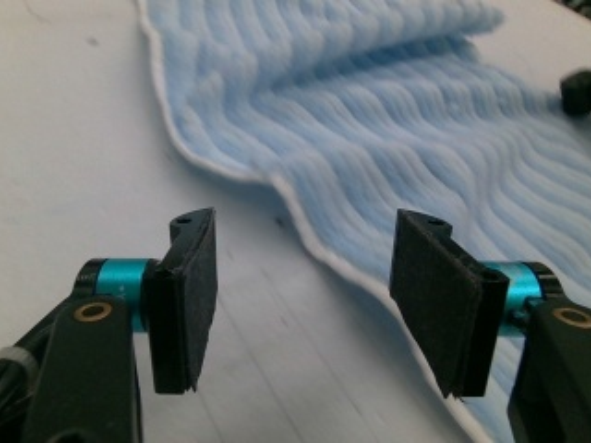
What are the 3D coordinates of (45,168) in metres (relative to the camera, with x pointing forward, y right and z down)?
(0.149, -0.098, -0.021)

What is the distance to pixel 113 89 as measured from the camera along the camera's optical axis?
19.2cm

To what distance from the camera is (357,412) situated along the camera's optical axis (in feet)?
0.399

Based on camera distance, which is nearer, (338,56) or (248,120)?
(248,120)

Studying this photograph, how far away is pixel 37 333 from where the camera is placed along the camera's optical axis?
6.6 cm

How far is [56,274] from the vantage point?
0.123m

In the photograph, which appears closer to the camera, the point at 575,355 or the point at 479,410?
the point at 575,355

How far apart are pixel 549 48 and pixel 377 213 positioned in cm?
34.3

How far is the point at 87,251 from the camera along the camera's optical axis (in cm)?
13.1

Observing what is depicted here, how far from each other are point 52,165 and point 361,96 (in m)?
0.157

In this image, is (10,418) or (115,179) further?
(115,179)

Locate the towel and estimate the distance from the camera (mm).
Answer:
[429, 119], 235 mm

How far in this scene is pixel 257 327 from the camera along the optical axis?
0.131 m

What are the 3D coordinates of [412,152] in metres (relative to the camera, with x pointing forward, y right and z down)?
(0.199, 0.056, -0.034)

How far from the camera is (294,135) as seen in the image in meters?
0.193

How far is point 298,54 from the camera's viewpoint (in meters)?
0.222

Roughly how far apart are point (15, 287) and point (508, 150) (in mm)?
245

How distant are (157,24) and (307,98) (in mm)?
104
